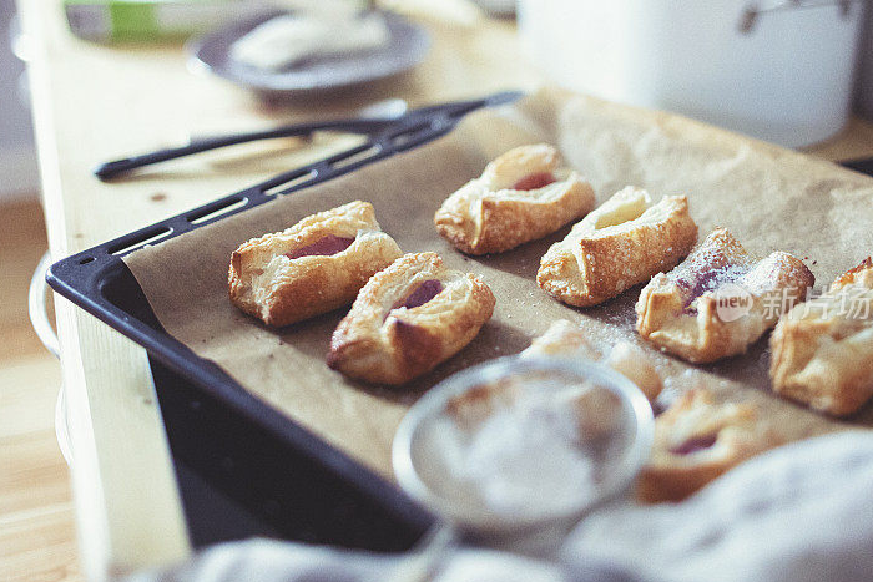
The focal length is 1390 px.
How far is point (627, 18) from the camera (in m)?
1.044
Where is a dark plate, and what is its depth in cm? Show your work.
Pixel: (313, 69)
Endpoints: (196, 61), (423, 56)
Size in pixels = sqrt((423 - 196)^2 + (61 - 56)^2) = 227 px
True size: about 20.0 cm
Depth = focal length * true size / size in pixels = 1390 * 20.0 / 227 = 122.5 cm
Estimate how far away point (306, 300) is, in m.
0.837
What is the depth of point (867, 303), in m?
0.781
